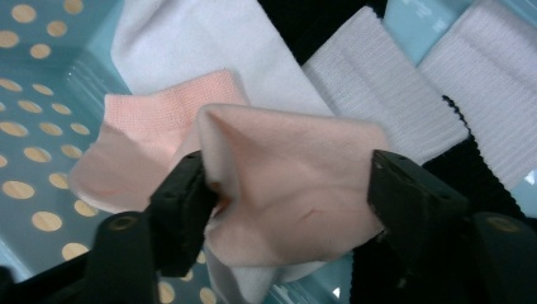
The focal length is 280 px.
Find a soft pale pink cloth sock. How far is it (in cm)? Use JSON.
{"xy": [123, 167], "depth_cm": 10.6}
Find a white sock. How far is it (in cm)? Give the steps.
Pixel: (374, 89)
Edges: (333, 37), (431, 157)
Apparent span = sqrt((431 - 333)**2 + (157 - 37)**2) = 155 px
Actual span ~ 6.8 cm
Distance from the camera = focal length * actual span / apparent span = 280 * 6.8 / 155 = 12.3 cm
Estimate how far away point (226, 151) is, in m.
0.087
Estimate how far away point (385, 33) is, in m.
0.117
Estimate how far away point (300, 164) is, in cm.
9.2
